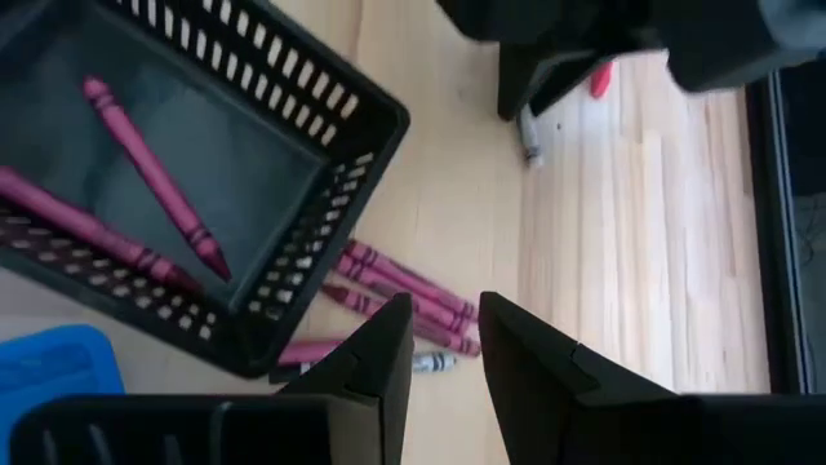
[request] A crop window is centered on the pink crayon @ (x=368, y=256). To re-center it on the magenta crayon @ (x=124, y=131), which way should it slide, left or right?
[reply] Left
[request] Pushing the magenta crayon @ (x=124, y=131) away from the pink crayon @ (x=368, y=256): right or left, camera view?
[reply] Left
